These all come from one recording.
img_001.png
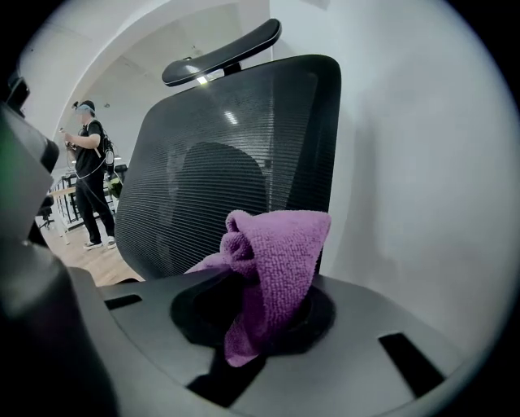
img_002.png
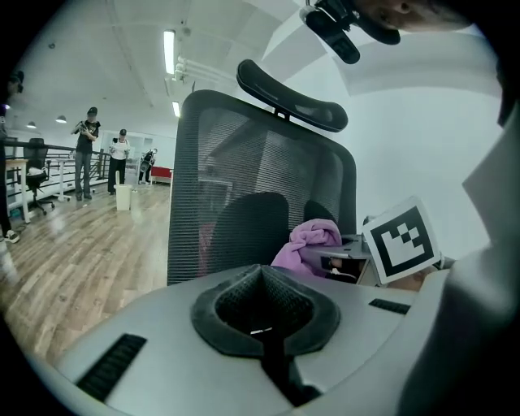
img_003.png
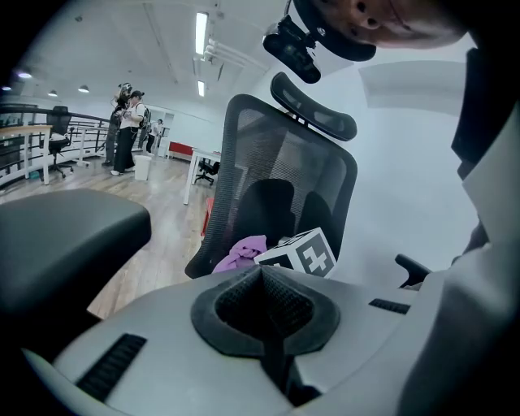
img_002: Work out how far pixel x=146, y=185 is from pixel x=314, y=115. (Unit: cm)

They're about 513.1cm apart.

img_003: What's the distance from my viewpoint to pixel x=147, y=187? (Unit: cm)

Maybe 151.5cm.

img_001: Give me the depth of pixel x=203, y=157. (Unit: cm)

Estimated at 16.9cm.

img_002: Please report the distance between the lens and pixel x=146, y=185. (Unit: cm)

Maybe 332.5cm.

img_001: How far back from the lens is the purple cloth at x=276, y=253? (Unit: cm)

It's about 5.2cm away.

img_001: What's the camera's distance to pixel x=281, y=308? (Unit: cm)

It's 4.4cm away.

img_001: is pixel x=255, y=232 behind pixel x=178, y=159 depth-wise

no

